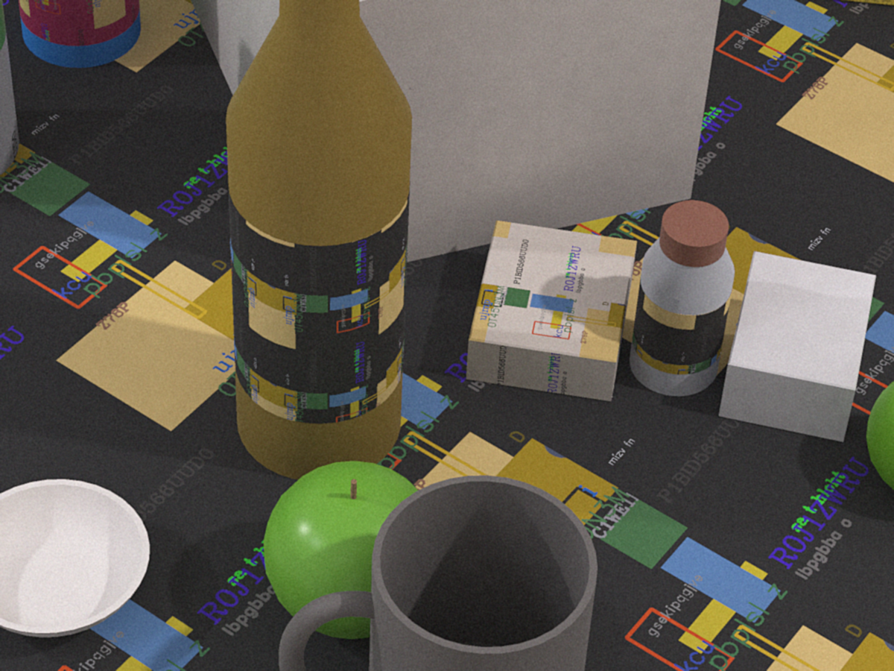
line length the bowl near x=66, y=556 to the bottle near x=683, y=301: 11.7 inches.
the bowl near x=66, y=556 depth estimate: 42.2 inches.
range to the bottle near x=683, y=301: 43.7 inches.
the box near x=551, y=311 depth value: 45.3 inches.
